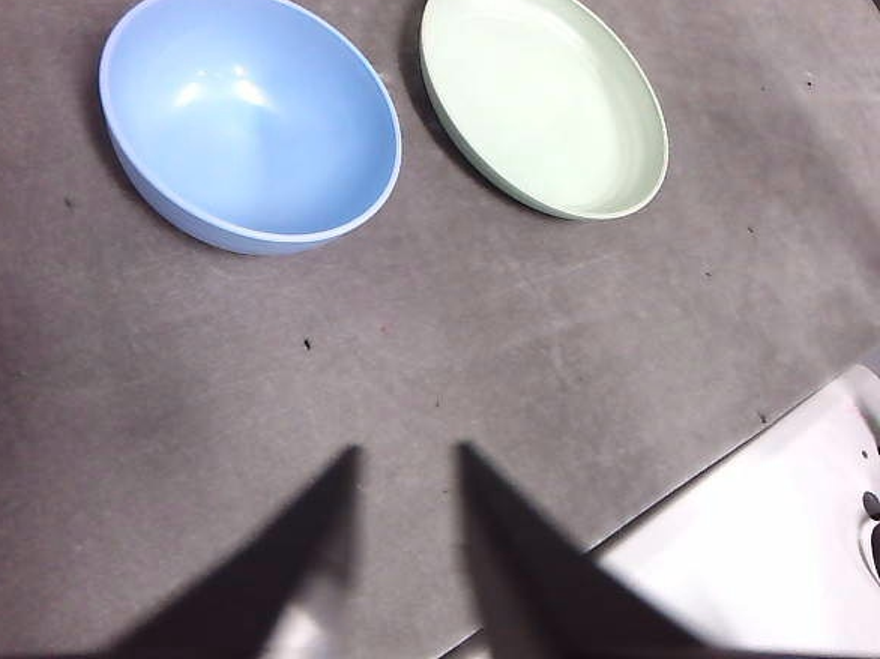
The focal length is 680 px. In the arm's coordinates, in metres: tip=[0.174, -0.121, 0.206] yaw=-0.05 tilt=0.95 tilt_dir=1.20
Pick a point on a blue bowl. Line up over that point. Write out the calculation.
Blue bowl: at (254, 126)
Going straight down, the gripper lands at: (222, 590)
Error right in the picture: about -0.018 m, after correcting for the viewing angle (in raw pixels, the point is right of the landing spot)
Error up in the picture: about 0.220 m
Picture right, in the arm's axes = (cos(yaw), sin(yaw)) = (cos(-0.05), sin(-0.05)) = (0.999, -0.050)
Picture up, in the arm's axes = (-sin(yaw), cos(yaw)) = (0.050, 0.999)
Move = error right * picture right + error up * picture up = -0.018 * (0.999, -0.050) + 0.220 * (0.050, 0.999) = (-0.007, 0.221) m
New position = tip + move = (0.174, -0.121) + (-0.007, 0.221) = (0.167, 0.100) m
Length of the move = sqrt((-0.007)^2 + 0.221^2) = 0.221 m
Lined up before the move (within 0.02 m)? 0.221 >= 0.02, so no
